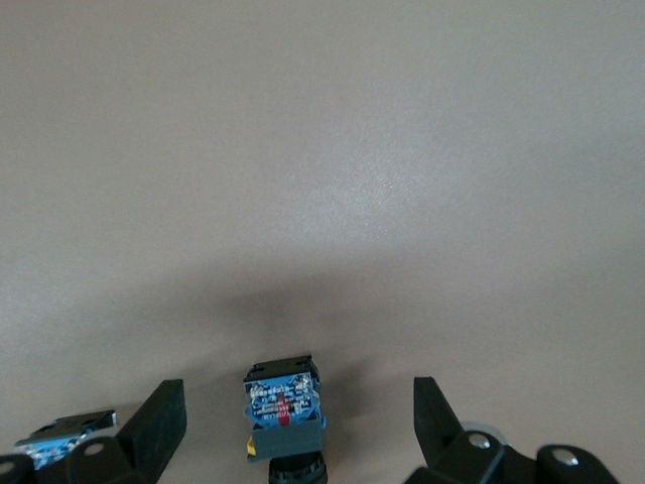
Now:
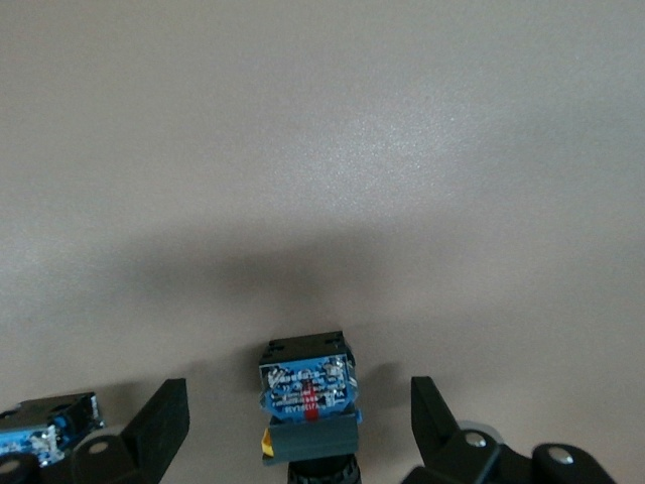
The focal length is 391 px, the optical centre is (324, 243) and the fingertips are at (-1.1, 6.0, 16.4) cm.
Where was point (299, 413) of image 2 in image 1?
[275, 420]
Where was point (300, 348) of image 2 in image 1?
[276, 369]
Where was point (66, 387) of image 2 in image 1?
[92, 406]
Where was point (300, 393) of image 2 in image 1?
[275, 404]
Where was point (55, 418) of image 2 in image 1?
[86, 429]
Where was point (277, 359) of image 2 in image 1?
[257, 377]
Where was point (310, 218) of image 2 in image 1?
[297, 260]
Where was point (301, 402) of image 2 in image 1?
[276, 410]
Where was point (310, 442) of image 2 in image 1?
[284, 442]
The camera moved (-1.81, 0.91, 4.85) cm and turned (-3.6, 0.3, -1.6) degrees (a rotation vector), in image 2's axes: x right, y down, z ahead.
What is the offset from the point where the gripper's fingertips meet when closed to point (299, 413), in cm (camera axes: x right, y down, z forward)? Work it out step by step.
Match in image 1: (275, 420)
Lens distortion: small
Corrected for the turn = (275, 420) rotated by (3.6, -0.3, 1.6) degrees = (270, 390)
Disparity in x = 270 - 299 = -29 px
Pixels from centre = 270 - 324 = -54 px
Depth = (focal length * move right - pixels from centre * move ahead) / disparity = (391 * (-1.81) - (-54) * 4.85) / (-29) = (-707.71 - (-261.9)) / (-29) = -445.81 / (-29) = 15.4 cm
Right of the camera = (x - centre x) * depth / focal length = (299 - 324) * 15.4 / 391 = -1.0 cm
Down from the camera = (y - centre y) * depth / focal length = (413 - 243) * 15.4 / 391 = 6.7 cm
From the fingertips = (right, down, depth) - fingertips = (-1.0, 6.7, 15.4) - (-1.1, 6.0, 16.4) = (0.1, 0.7, -1.0) cm
Between the fingers? yes
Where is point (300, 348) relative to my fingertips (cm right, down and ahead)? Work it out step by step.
Match in image 1: (276, 369)
Lens distortion: small
Corrected for the turn = (276, 369) rotated by (3.6, -0.3, 1.6) degrees = (272, 341)
Disparity in x = 272 - 300 = -28 px
Pixels from centre = 272 - 324 = -52 px
Depth = (focal length * move right - pixels from centre * move ahead) / disparity = (391 * (-1.81) - (-52) * 4.85) / (-28) = (-707.71 - (-252.2)) / (-28) = -455.51 / (-28) = 16.3 cm
Right of the camera = (x - centre x) * depth / focal length = (300 - 324) * 16.3 / 391 = -1.0 cm
Down from the camera = (y - centre y) * depth / focal length = (348 - 243) * 16.3 / 391 = 4.4 cm
From the fingertips = (right, down, depth) - fingertips = (-1.0, 4.4, 16.3) - (-1.1, 6.0, 16.4) = (0.1, -1.6, -0.1) cm
Between the fingers? maybe
